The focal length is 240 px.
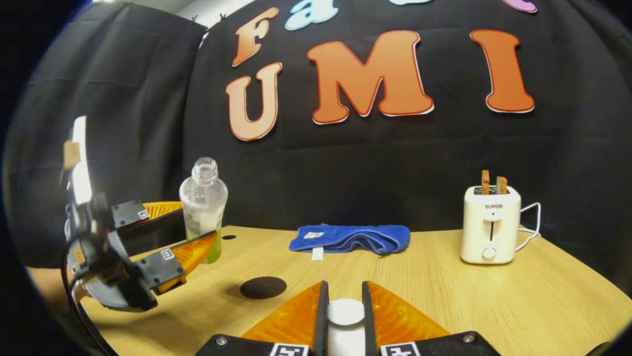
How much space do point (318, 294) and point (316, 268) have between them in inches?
13.93

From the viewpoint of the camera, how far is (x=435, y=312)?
9.13 inches

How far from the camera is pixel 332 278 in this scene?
1.308ft

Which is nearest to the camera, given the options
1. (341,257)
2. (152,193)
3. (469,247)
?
(469,247)

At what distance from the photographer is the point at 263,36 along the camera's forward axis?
80.4 cm

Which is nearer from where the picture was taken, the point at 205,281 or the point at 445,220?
the point at 205,281

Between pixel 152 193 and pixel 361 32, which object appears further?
pixel 152 193

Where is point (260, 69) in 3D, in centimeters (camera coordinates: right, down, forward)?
(-22.5, -47.7, 78.3)

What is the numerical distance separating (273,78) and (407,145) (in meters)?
0.536

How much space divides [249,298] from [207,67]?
121.6 centimetres

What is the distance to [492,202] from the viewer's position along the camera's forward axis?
299 mm

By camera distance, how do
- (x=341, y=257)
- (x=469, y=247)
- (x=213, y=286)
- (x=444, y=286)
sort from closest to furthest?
(x=444, y=286) < (x=469, y=247) < (x=213, y=286) < (x=341, y=257)

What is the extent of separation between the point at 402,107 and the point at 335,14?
0.503m

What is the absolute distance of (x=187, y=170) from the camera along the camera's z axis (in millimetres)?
981

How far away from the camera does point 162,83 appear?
3.025ft

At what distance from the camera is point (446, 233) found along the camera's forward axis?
0.514 meters

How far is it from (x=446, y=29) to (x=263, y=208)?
895mm

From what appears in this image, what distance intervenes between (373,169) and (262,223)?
46.6 cm

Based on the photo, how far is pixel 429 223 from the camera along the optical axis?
0.551 m

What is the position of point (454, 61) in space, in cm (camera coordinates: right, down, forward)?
(35.3, -35.6, 44.7)

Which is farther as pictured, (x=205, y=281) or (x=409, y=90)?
(x=409, y=90)

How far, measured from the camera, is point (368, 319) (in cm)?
9.3

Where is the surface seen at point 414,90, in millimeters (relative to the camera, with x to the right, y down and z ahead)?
(248, -261, 516)
